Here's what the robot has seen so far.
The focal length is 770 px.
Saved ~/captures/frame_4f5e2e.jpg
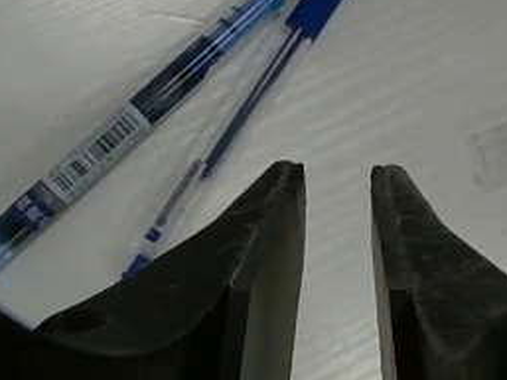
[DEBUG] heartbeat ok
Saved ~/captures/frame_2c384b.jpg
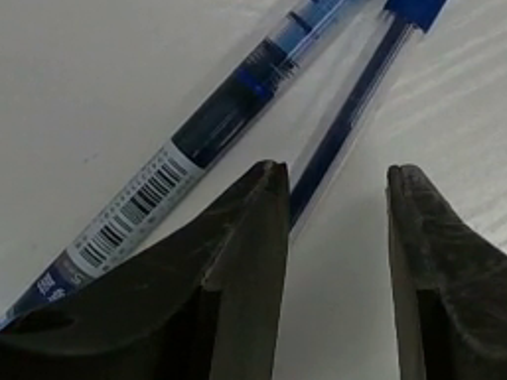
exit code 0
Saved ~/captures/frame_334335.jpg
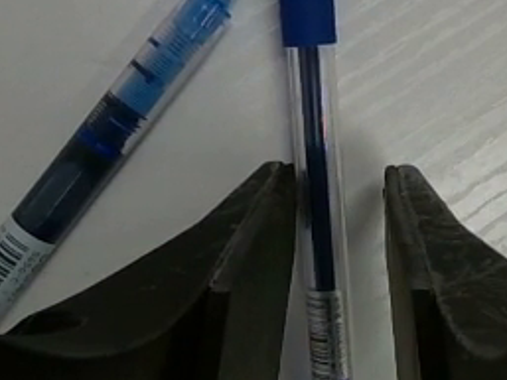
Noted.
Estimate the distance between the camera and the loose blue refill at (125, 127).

14.2 cm

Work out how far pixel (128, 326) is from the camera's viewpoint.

7.7 cm

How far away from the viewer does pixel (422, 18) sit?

14.8 cm

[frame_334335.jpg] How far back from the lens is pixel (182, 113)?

14.7 cm

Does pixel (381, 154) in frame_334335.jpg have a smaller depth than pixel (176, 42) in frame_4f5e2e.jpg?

yes

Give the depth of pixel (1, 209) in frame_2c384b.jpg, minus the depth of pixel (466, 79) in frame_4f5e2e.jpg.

-7.3 cm

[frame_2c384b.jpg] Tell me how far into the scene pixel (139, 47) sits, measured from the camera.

15.6 cm

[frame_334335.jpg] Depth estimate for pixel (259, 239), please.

11.3 cm

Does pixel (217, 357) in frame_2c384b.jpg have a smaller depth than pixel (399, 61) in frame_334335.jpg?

yes

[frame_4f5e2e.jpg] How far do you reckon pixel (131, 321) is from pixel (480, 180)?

17.8 cm

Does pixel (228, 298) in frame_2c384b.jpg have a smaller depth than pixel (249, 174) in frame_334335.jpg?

yes

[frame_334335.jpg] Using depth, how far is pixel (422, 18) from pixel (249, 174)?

4.6 cm

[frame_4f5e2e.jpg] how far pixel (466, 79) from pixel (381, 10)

3.5 cm

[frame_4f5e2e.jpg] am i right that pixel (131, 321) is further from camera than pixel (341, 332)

no

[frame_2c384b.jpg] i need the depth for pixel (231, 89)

15.2 cm

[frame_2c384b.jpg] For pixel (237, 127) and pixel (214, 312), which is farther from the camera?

pixel (237, 127)

